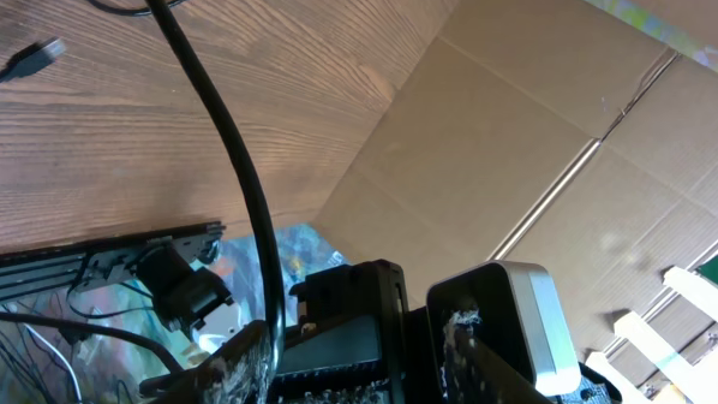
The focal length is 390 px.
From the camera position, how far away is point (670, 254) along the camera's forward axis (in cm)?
80.1

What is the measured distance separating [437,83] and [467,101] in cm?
8.7

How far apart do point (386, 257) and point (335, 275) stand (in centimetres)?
87.9

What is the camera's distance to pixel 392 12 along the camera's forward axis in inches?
28.36

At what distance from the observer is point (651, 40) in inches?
30.75

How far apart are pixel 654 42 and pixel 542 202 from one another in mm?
388

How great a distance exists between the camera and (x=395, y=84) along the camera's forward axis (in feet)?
3.09

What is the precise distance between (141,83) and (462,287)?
0.42m

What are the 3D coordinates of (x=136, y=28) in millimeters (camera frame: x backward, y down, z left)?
(-375, -167, 214)

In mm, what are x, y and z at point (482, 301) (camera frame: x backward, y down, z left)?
(-133, 34, -42)

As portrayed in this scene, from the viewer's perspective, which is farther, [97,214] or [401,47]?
[401,47]

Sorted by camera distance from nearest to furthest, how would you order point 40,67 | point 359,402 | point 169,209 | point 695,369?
point 359,402
point 40,67
point 169,209
point 695,369

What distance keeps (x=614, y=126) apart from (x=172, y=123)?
2.779 feet

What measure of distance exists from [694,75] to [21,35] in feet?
3.42

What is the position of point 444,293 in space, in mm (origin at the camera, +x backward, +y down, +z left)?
(-148, 35, -33)

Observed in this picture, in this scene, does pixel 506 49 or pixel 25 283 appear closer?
pixel 25 283

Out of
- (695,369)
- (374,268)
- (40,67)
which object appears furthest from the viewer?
(695,369)

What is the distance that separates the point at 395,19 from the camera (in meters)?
0.75

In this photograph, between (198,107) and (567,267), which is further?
(567,267)

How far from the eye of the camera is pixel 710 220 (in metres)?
0.77

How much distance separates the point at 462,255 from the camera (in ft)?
3.18

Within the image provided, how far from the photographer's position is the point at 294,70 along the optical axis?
23.95 inches

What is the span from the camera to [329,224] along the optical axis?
43.61 inches
